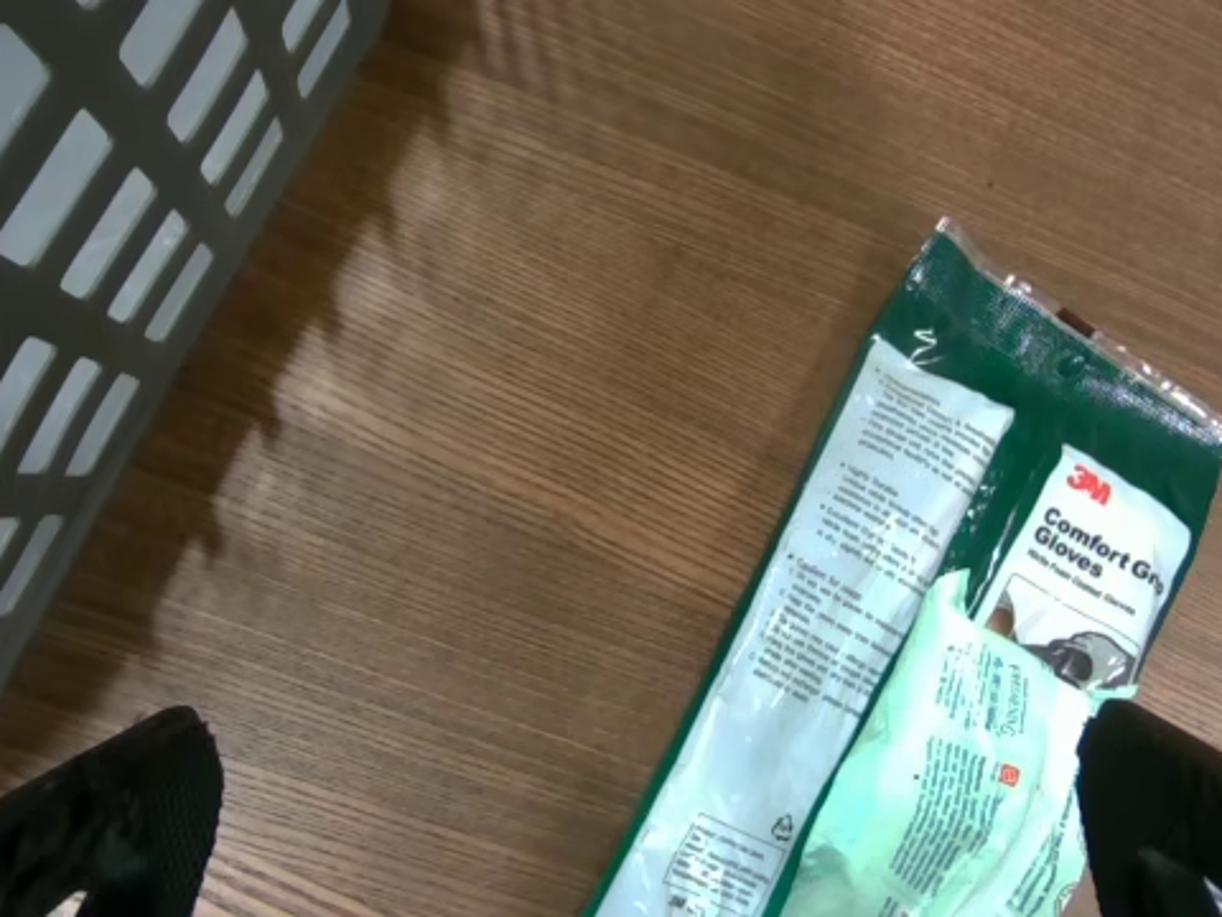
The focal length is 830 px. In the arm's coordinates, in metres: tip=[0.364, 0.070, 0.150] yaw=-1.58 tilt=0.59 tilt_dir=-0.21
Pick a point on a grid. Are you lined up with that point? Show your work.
Grid: pixel (75, 136)
Going straight down, the gripper lands at: (577, 634)
Error right in the image ≈ -0.090 m
Error up in the image ≈ 0.090 m
Image right, in the arm's axes = (cos(yaw), sin(yaw)) = (cos(-1.58), sin(-1.58)) = (-0.009, -1.000)
Image up, in the arm's axes = (-sin(yaw), cos(yaw)) = (1.000, -0.009)
Move = error right × image right + error up × image up = -0.090 × (-0.009, -1.000) + 0.090 × (1.000, -0.009) = (0.091, 0.089) m
Goal = tip + move = (0.364, 0.070) + (0.091, 0.089) = (0.455, 0.159) m
Length of the move = √(0.091² + 0.089²) = 0.127 m
Lined up (within 0.02 m)? 0.127 ≥ 0.02, so no
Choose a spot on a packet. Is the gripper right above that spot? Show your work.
Packet: pixel (1014, 467)
Going straight down, the gripper lands at: (577, 634)
Error right in the image ≈ 0.141 m
Error up in the image ≈ 0.054 m
Image right, in the arm's axes = (cos(yaw), sin(yaw)) = (cos(-1.58), sin(-1.58)) = (-0.009, -1.000)
Image up, in the arm's axes = (-sin(yaw), cos(yaw)) = (1.000, -0.009)
Move = error right × image right + error up × image up = 0.141 × (-0.009, -1.000) + 0.054 × (1.000, -0.009) = (0.053, -0.141) m
Goal = tip + move = (0.364, 0.070) + (0.053, -0.141) = (0.417, -0.071) m
Length of the move = √(0.053² + (-0.141)²) = 0.151 m
Lined up (within 0.02 m)? 0.151 ≥ 0.02, so no
